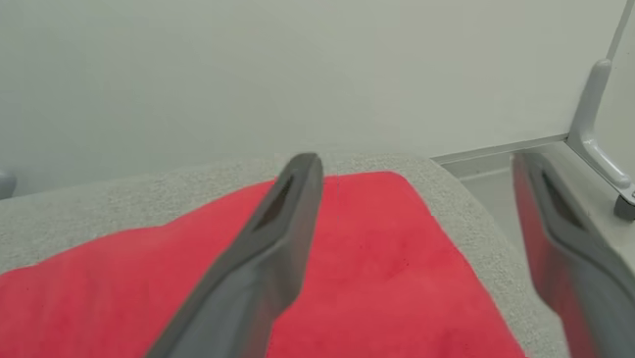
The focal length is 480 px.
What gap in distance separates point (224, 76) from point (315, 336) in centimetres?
45.2

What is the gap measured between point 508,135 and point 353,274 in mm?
692

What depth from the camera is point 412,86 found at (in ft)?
2.256

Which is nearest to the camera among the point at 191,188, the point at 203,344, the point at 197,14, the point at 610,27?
the point at 203,344

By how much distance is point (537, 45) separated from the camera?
709 mm

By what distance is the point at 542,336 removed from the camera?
9.74 inches

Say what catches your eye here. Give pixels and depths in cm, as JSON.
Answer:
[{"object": "garment", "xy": [379, 327], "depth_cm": 20.7}]

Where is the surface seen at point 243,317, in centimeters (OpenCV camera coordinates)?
(-1.1, 2.0, 7.6)

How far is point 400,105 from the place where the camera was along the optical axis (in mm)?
705

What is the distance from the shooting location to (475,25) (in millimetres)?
651

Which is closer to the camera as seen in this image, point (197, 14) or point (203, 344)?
point (203, 344)

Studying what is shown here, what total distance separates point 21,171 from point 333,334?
542 millimetres

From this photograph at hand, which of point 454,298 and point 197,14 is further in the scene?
point 197,14

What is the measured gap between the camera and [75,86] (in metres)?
0.559

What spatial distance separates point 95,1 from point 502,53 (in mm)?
541

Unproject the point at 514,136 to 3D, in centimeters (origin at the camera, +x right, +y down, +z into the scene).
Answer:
(35.9, -7.4, 83.8)

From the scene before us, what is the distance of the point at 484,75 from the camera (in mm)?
717

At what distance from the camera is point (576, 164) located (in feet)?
3.041
